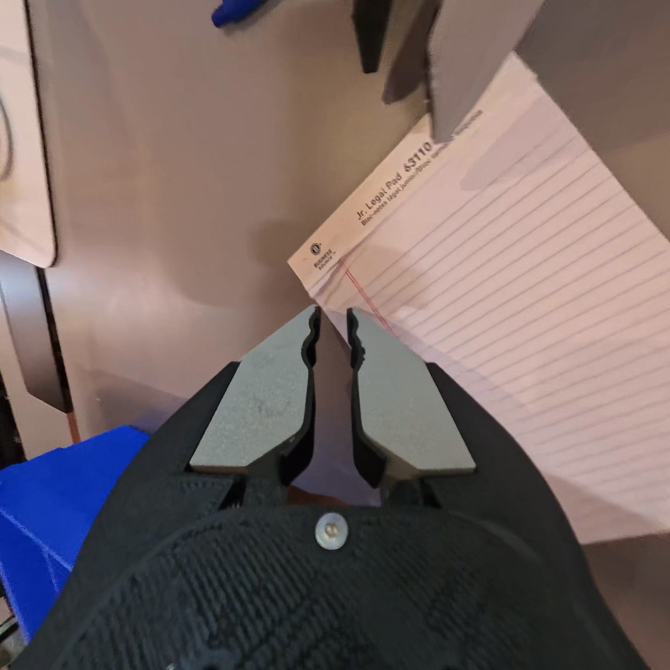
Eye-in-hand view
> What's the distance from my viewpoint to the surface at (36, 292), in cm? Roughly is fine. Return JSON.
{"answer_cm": 30}
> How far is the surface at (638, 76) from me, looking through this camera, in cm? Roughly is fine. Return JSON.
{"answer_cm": 10}
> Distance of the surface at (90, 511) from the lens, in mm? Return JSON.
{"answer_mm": 183}
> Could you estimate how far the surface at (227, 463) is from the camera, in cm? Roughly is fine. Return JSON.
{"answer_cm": 6}
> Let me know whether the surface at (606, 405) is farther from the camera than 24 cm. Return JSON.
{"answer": false}
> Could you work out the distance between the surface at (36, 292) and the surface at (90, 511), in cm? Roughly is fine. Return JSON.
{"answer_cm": 26}
